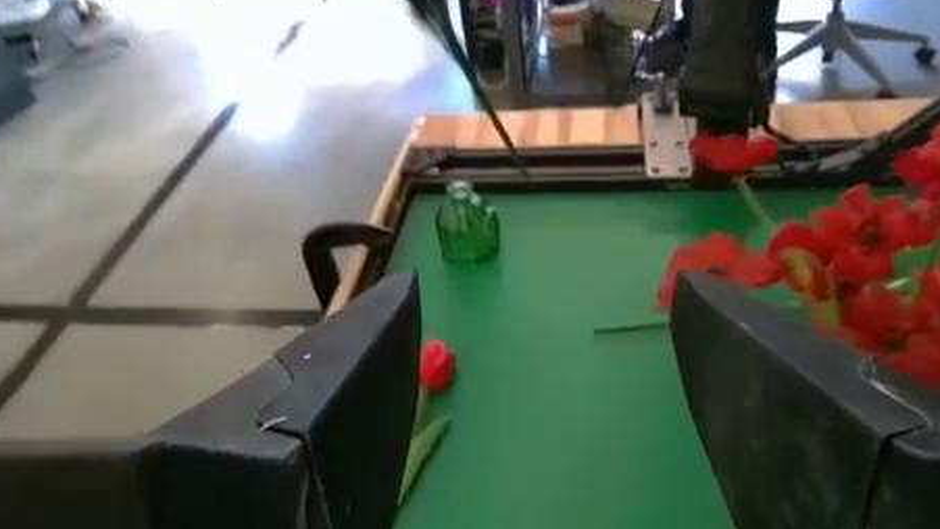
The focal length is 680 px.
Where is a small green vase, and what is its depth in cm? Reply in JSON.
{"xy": [465, 215], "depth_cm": 70.1}
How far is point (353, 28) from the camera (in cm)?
354.8
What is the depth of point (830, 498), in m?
0.065
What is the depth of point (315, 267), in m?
0.754
